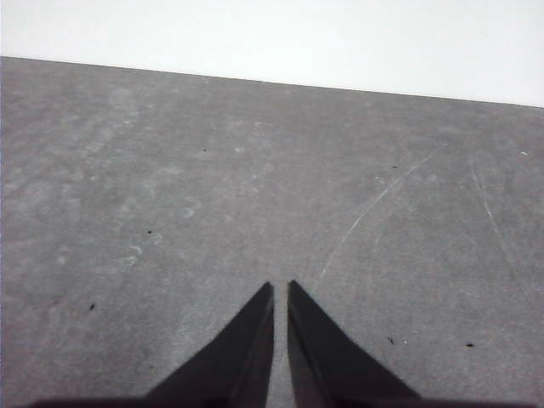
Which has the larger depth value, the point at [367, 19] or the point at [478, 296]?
the point at [367, 19]

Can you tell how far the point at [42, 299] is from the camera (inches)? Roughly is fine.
around 10 inches

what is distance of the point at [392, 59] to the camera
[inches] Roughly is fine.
around 26 inches

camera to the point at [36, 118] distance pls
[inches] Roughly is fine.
around 19 inches

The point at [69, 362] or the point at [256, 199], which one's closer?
the point at [69, 362]

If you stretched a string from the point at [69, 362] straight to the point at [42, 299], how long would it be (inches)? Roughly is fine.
around 2 inches

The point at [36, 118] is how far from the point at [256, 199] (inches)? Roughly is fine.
around 12 inches

